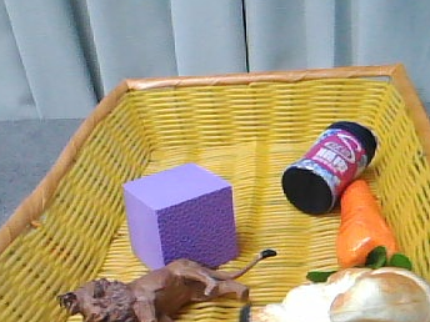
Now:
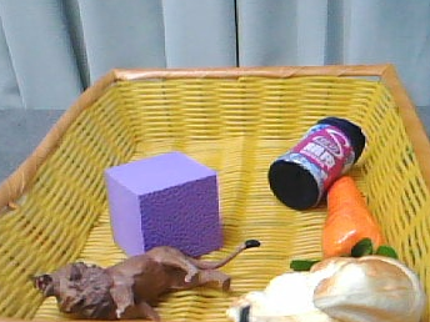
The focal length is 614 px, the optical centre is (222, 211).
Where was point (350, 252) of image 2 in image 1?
[365, 260]
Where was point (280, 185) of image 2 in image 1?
[293, 192]
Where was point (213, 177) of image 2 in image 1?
[227, 189]
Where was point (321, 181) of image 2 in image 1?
[335, 186]
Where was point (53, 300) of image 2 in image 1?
[78, 316]
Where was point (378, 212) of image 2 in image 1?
[391, 217]
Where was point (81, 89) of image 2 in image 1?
[95, 97]
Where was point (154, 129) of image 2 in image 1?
[168, 137]
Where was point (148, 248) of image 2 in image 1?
[167, 262]
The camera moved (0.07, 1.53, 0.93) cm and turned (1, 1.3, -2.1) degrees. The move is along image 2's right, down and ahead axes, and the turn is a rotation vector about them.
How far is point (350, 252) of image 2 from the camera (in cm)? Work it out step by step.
Same point in image 1: (365, 260)
Lens distortion: small
Corrected for the turn = (365, 260) rotated by (-1, -1.3, 2.1) degrees = (349, 275)
Disparity in y = 275 − 252 = 23 px
Pixels from centre = 275 − 211 = 64 px
Depth = (focal length × move down − pixels from centre × move ahead) / disparity = (614 × 1.53 − 64 × 0.93) / 23 = (939.42 − 59.52) / 23 = 879.9 / 23 = 38.3 cm
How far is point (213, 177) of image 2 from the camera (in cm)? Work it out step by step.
Same point in image 1: (227, 189)
Lens distortion: small
Corrected for the turn = (227, 189) rotated by (-1, -1.3, 2.1) degrees = (214, 200)
Disparity in y = 200 − 177 = 23 px
Pixels from centre = 200 − 211 = -11 px
Depth = (focal length × move down − pixels from centre × move ahead) / disparity = (614 × 1.53 − (-11) × 0.93) / 23 = (939.42 − (-10.23)) / 23 = 949.65 / 23 = 41.3 cm
